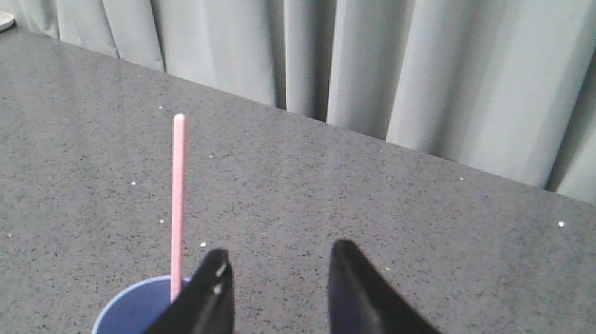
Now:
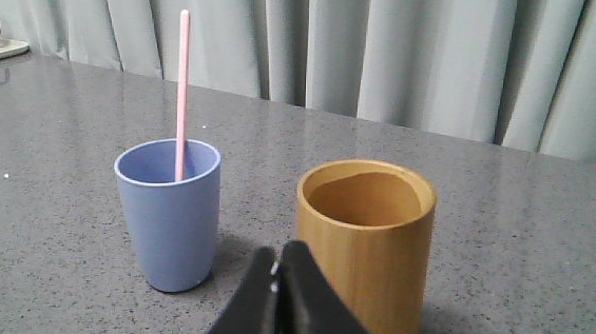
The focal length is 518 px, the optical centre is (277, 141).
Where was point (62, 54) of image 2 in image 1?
[52, 33]
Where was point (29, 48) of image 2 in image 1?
[14, 22]
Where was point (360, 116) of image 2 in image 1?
[390, 140]
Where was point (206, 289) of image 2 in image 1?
out of view
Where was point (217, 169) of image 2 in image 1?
out of view
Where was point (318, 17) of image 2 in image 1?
[346, 27]
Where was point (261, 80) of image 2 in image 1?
[276, 86]
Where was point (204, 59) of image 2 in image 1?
[211, 59]
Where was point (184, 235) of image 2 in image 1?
out of view
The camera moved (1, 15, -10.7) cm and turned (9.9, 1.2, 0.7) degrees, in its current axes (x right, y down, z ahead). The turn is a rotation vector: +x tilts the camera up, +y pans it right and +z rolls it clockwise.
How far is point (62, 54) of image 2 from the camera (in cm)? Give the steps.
Match in image 1: (52, 33)
Lens distortion: small
With the camera's turn undone = (52, 33) rotated by (-9.9, -1.2, -0.7) degrees = (43, 126)
Disparity in y = 126 - 54 = 72 px
Pixels from centre = 126 - 141 = -15 px
Depth = (focal length * move down - pixels from centre * move ahead) / disparity = (518 * 15 - (-15) * (-10.7)) / 72 = (7770 - 160.5) / 72 = 7609.5 / 72 = 105.7 cm
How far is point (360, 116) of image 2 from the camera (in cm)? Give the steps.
Match in image 1: (390, 140)
Lens distortion: small
With the camera's turn undone = (390, 140) rotated by (-9.9, -1.2, -0.7) degrees = (381, 229)
Disparity in y = 229 - 116 = 113 px
Pixels from centre = 229 - 141 = 88 px
Depth = (focal length * move down - pixels from centre * move ahead) / disparity = (518 * 15 - 88 * (-10.7)) / 113 = (7770 - (-941.6)) / 113 = 8711.6 / 113 = 77.1 cm
